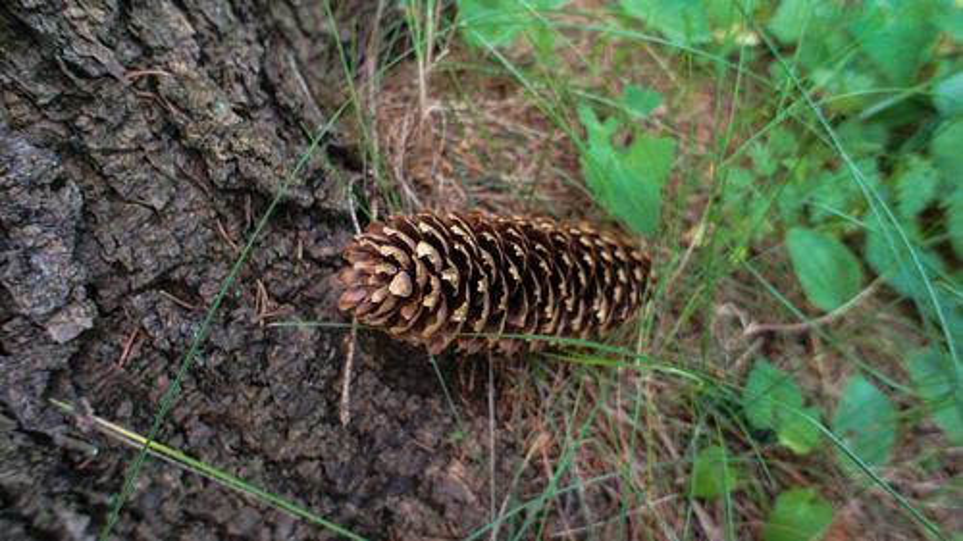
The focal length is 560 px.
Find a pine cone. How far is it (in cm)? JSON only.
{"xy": [492, 280], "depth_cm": 19.7}
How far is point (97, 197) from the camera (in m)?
0.170
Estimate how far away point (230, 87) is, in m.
0.196
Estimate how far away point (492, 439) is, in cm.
22.0
